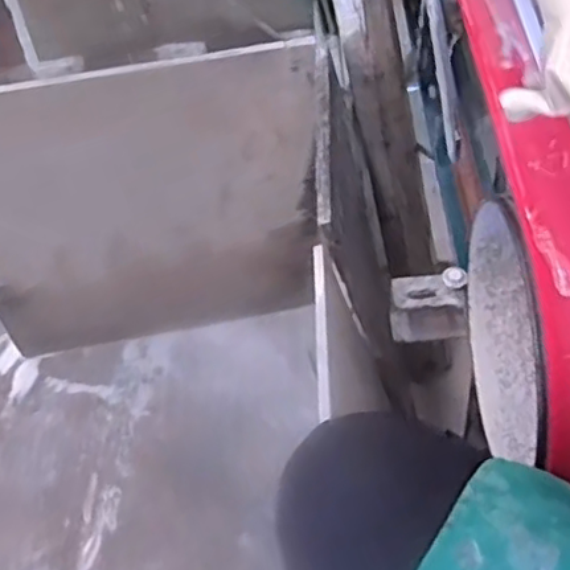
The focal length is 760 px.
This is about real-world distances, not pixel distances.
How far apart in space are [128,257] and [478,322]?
0.654 metres

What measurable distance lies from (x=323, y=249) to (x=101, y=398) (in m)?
0.693

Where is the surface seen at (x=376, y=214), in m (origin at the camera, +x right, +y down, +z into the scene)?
(0.136, -0.107, 1.126)

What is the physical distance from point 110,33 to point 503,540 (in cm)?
158.0

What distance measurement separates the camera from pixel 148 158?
3.632 feet

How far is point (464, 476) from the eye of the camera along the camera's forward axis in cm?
46.0

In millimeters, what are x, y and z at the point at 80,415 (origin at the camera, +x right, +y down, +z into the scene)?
(-339, 208, 1371)

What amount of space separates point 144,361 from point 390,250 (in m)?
0.521

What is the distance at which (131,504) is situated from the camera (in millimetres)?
1285

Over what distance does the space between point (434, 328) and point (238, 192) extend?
1.238 ft

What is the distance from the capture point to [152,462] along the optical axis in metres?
1.316

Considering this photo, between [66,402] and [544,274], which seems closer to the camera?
[544,274]

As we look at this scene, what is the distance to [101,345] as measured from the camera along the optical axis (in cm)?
146.4

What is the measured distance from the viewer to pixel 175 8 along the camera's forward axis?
1.705 metres

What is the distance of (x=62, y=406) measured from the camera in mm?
1383

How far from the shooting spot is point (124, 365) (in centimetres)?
142.8

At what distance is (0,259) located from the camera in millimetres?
1230

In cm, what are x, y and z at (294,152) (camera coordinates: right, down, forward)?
(1.5, -20.0, 113.0)

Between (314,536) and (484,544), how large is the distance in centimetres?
9.9
